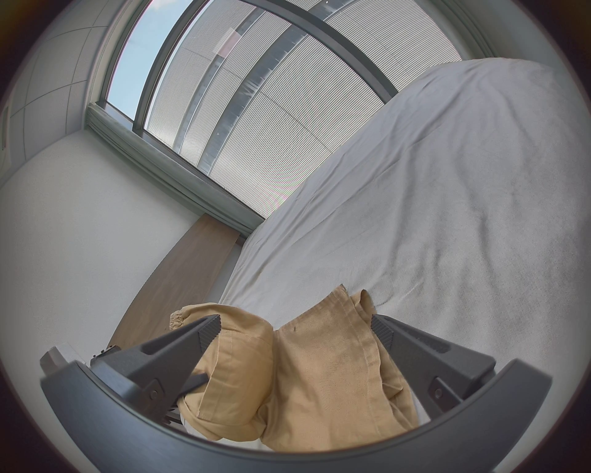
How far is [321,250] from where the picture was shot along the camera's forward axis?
1.309 feet

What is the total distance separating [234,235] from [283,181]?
661 millimetres

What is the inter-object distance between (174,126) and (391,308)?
5.800ft

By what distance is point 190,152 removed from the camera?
113.7 centimetres

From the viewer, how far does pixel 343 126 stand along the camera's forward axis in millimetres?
939

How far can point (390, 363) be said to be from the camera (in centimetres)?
13.3

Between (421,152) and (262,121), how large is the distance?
3.501 ft

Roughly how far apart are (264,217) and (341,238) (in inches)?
45.43

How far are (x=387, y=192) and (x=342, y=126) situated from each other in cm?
92.4

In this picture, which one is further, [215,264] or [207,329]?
[215,264]

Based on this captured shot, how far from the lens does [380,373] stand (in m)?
0.13

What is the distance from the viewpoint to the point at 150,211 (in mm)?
1047

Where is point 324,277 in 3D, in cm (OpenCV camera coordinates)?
(6.3, 8.7, 32.6)

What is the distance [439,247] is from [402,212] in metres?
0.10

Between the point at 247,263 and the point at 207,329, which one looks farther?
the point at 247,263

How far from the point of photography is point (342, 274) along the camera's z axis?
291mm

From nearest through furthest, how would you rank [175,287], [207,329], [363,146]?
1. [207,329]
2. [363,146]
3. [175,287]

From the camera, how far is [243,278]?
0.79 meters

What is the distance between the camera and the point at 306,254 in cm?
44.6

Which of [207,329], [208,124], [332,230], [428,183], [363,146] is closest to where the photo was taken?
[207,329]

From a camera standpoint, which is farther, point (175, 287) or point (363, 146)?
point (175, 287)

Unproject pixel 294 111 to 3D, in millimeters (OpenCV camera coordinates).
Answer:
(-6, -847, 918)

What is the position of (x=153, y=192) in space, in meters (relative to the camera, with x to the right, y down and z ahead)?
(-1.309, -0.401, 1.138)
